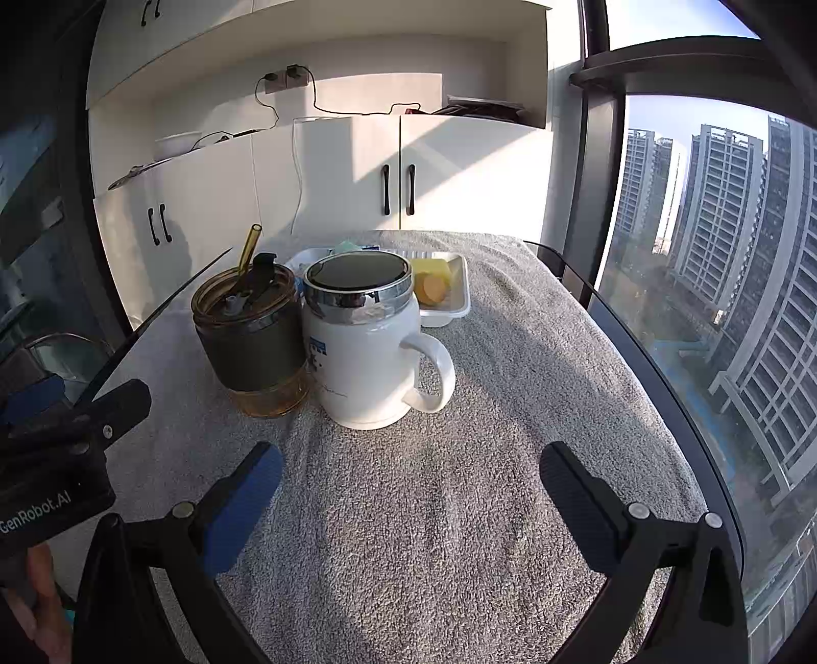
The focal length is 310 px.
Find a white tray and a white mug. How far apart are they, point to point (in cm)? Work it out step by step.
White tray: at (455, 310), depth: about 33.2 cm
White mug: at (364, 342), depth: about 19.6 cm
Gap in the image plane: about 8.7 cm
Depth gap = 33.2 - 19.6 = 13.6 cm
Total distance = sqrt(gap in the image plane^2 + depth gap^2) = sqrt(8.7^2 + 13.6^2) = 16.1 cm
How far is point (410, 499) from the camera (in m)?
0.200
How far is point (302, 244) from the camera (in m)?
0.613
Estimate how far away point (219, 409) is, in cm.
25.4
